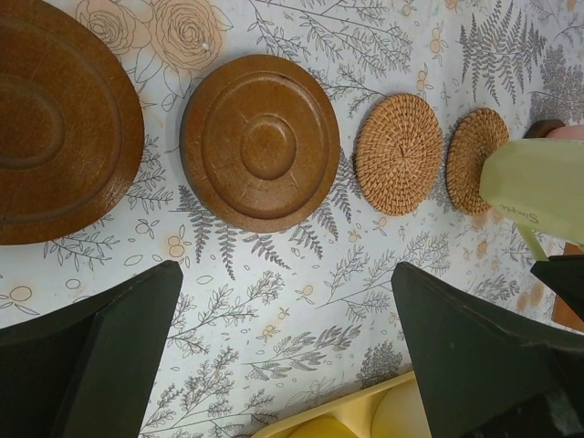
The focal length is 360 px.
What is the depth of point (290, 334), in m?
0.269
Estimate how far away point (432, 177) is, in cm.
31.6
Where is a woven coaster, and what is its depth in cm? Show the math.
Pixel: (400, 139)
Endpoints: (399, 94), (399, 214)
Size in pixels = 214 - 94 = 120 px
Real size ≈ 9.7 cm
Distance = focal length × real size / size in pixels = 360 × 9.7 / 120 = 29.1 cm
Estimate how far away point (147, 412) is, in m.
0.220
